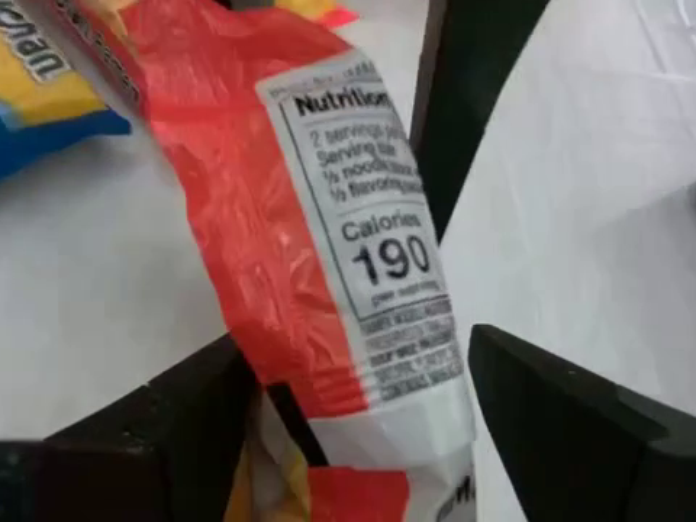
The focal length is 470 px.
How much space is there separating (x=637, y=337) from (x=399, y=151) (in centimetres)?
19.7

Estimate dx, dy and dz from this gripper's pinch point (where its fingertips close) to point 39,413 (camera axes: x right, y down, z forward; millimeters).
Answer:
(-104, 32, 37)

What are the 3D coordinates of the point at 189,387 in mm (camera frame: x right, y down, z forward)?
(-25, 20, 71)

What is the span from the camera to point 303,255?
68mm

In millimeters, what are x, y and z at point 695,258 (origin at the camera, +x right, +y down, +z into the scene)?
(175, -1, 249)

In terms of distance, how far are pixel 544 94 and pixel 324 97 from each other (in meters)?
0.236

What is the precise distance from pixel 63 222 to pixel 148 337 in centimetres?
5.7

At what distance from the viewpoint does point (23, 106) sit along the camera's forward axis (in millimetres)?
158

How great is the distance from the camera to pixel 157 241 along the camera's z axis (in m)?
0.181

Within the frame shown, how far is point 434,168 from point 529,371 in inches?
1.56

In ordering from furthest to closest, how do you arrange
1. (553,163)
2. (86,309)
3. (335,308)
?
(553,163), (86,309), (335,308)

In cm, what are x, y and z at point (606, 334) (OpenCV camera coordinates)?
(11.5, 3.3, 21.7)

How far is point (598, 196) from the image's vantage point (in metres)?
0.249

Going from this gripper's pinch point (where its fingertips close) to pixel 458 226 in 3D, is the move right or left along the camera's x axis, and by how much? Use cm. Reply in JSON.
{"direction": "right", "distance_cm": 4.8}

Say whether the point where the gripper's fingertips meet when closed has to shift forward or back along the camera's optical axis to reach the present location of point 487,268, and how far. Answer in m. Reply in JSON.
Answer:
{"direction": "forward", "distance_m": 0.106}

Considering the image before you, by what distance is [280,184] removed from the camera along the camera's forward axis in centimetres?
6.9

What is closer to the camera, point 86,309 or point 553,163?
point 86,309

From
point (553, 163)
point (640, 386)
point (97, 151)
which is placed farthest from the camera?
point (553, 163)

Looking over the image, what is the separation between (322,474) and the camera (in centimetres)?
7.5

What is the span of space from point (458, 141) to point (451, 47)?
0.053 ft

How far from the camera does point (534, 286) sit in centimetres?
21.8

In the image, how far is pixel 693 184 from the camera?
270 mm

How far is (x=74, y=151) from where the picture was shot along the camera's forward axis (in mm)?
186

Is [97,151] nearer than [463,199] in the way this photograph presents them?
Yes

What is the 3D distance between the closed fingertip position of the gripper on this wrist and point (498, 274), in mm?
124

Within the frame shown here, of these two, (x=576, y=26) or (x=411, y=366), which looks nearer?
(x=411, y=366)

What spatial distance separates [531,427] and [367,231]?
0.150ft
